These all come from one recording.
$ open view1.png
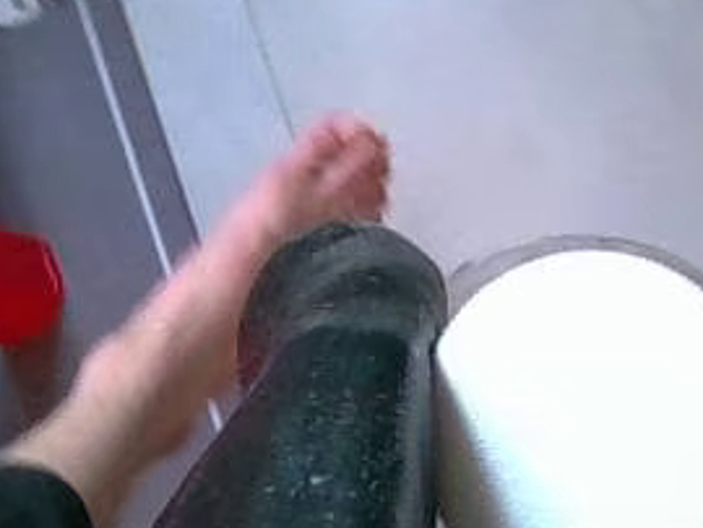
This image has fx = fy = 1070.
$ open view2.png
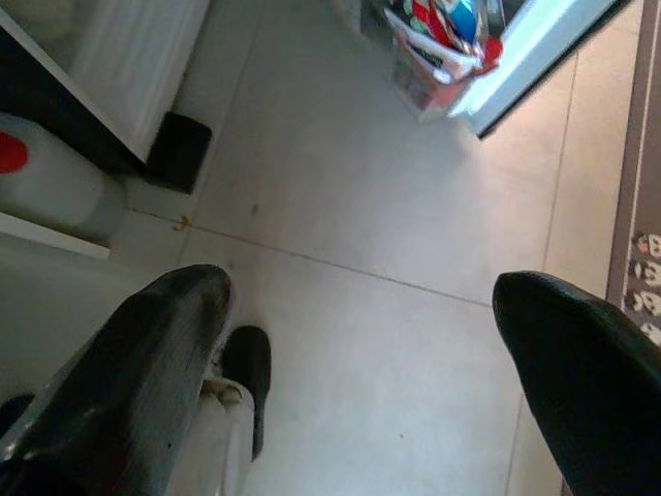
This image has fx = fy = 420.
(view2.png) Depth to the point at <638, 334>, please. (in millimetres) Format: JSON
{"result_mm": 68}
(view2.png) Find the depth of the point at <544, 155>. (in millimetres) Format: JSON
{"result_mm": 736}
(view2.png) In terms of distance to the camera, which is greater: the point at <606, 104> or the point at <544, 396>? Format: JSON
{"result": "point at <606, 104>"}
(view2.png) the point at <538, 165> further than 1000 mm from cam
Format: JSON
{"result": false}
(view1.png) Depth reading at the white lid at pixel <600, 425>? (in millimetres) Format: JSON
{"result_mm": 78}
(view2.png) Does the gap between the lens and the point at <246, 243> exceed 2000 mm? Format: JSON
{"result": false}
